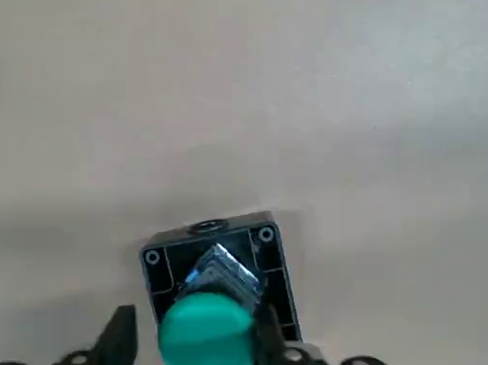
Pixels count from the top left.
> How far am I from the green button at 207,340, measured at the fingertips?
Around 1.7 cm to the green button at 207,340.
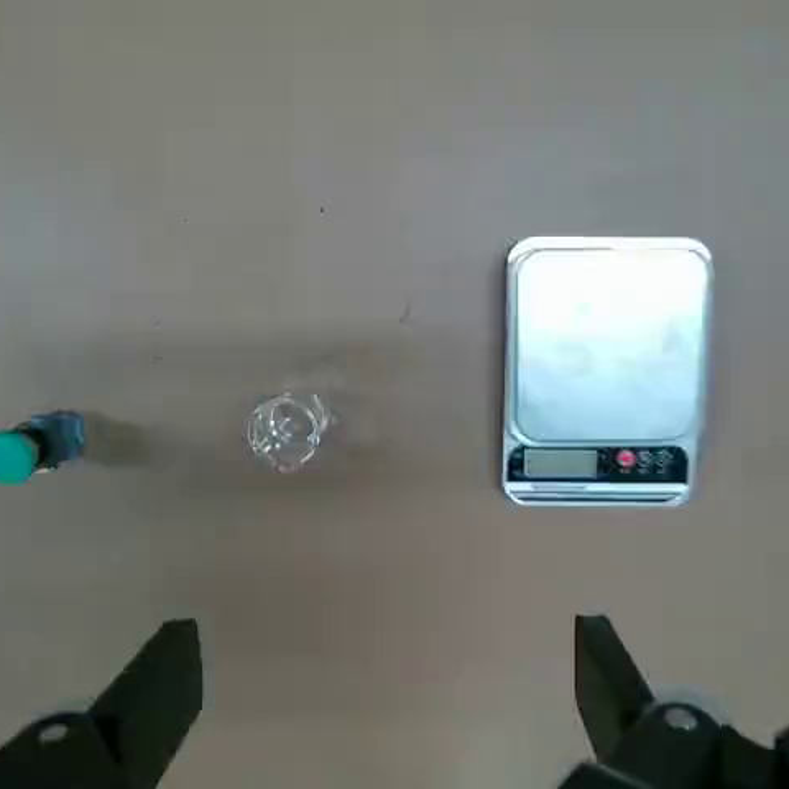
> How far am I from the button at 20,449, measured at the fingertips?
Around 38.5 cm to the button at 20,449.
